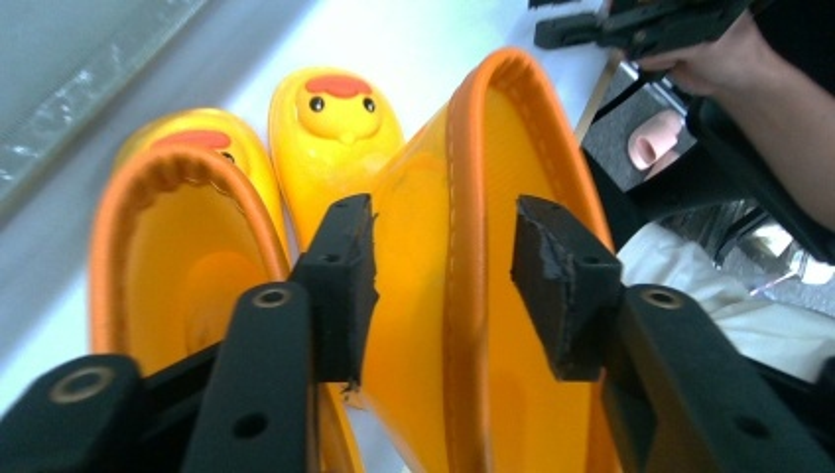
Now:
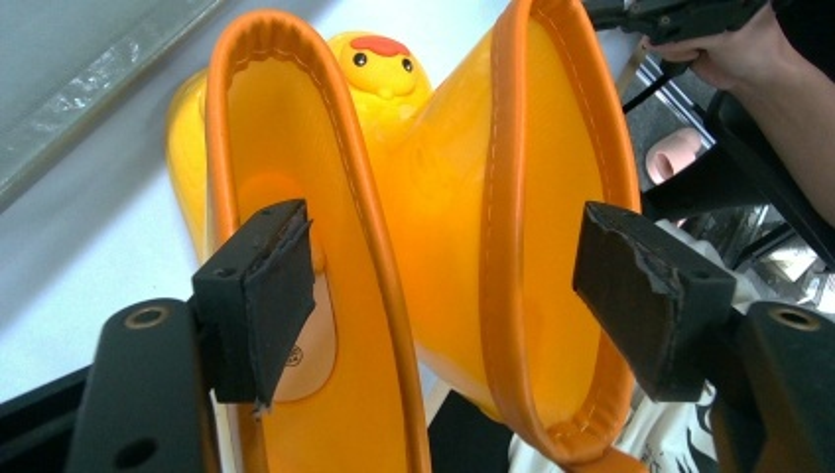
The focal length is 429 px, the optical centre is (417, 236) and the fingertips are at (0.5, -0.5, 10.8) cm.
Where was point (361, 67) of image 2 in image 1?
[319, 113]
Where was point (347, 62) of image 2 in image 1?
[303, 106]
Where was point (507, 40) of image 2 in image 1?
[462, 114]
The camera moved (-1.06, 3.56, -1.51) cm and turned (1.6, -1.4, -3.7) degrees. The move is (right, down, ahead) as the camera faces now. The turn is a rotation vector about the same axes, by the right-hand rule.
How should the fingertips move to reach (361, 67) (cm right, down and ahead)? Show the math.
In image 1: (319, 113)
Lens distortion: small
Without the rotation = (319, 113) rotated by (-1.6, 1.4, 3.7) degrees = (338, 121)
Disparity in y = 121 - 67 = 54 px
Pixels from centre = 121 - 236 = -115 px
Depth = (focal length · move down - pixels from centre · move ahead) / disparity = (429 · 3.56 - (-115) · (-1.51)) / 54 = (1527.24 - 173.65) / 54 = 1353.59 / 54 = 25.1 cm
Right of the camera = (x - centre x) · depth / focal length = (361 - 417) · 25.1 / 429 = -3.3 cm
Down from the camera = (y - centre y) · depth / focal length = (67 - 236) · 25.1 / 429 = -9.9 cm
From the fingertips = (right, down, depth) - fingertips = (-3.3, -9.9, 25.1) - (0.5, -0.5, 10.8) = (-3.8, -9.4, 14.3) cm
If I closed now, would that point be between the fingertips? no
